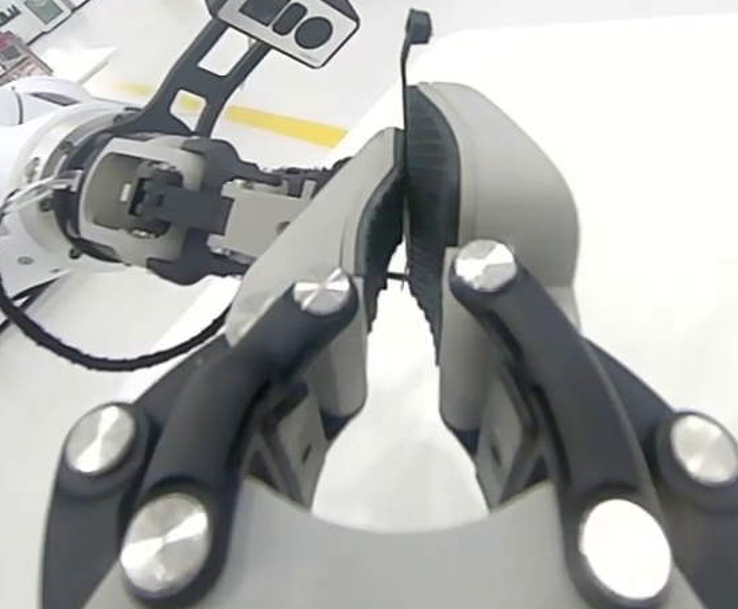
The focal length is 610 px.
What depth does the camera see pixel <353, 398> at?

Approximately 0.099 metres.

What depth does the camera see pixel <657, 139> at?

Approximately 0.440 metres.

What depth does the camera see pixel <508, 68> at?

Approximately 0.613 metres.

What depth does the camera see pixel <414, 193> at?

Approximately 0.112 metres.

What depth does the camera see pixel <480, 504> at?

Approximately 0.381 metres.

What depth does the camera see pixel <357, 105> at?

Approximately 2.264 metres.

